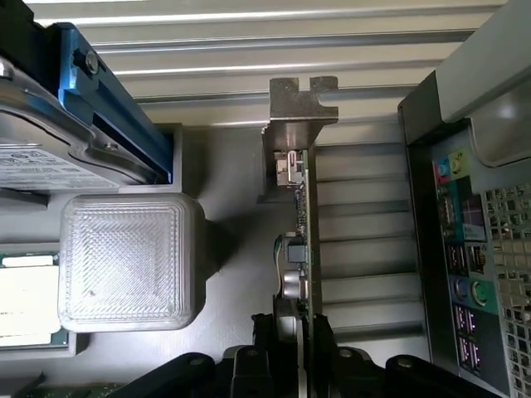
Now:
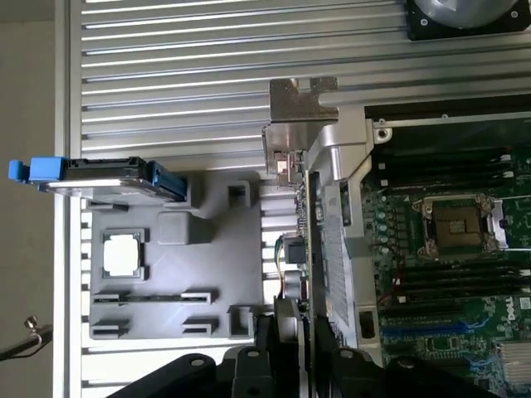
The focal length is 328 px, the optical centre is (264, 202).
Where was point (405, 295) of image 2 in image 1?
out of view
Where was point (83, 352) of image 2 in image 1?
out of view
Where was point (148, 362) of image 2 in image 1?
out of view
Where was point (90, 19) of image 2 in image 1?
out of view
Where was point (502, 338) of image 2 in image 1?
out of view
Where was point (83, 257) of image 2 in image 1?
out of view
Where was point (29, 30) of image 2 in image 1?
out of view
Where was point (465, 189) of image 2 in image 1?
out of view
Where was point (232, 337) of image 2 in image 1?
out of view
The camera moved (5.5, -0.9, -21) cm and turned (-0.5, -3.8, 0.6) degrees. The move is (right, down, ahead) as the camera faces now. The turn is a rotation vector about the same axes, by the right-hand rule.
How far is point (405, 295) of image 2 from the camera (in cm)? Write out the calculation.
In image 1: out of view, so can't triangulate
Estimated depth ~ 37.3 cm
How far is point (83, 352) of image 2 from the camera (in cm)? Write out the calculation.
In image 1: out of view, so can't triangulate
Estimated depth ~ 41.6 cm
